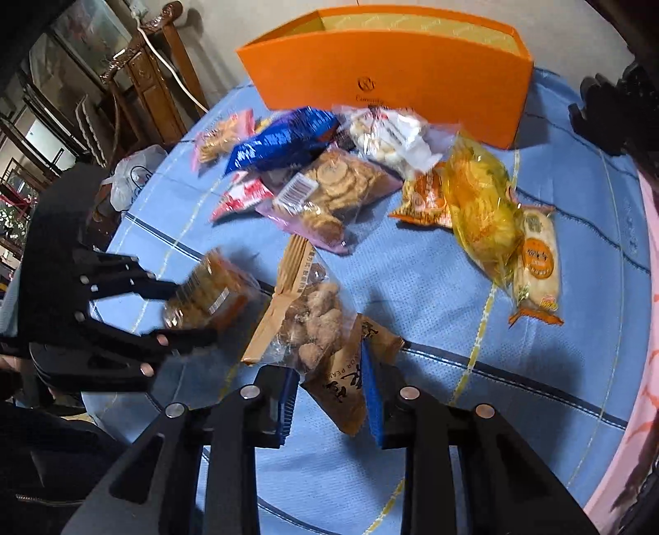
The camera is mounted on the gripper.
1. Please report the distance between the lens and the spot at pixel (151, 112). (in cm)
around 59.0 centimeters
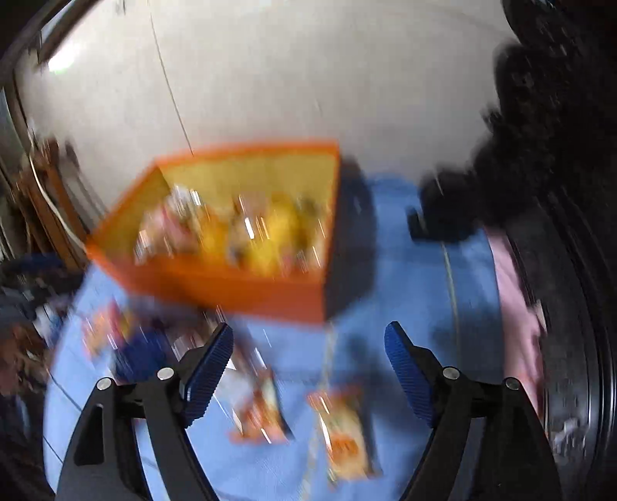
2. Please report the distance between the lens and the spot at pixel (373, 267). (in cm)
around 30.2 centimeters
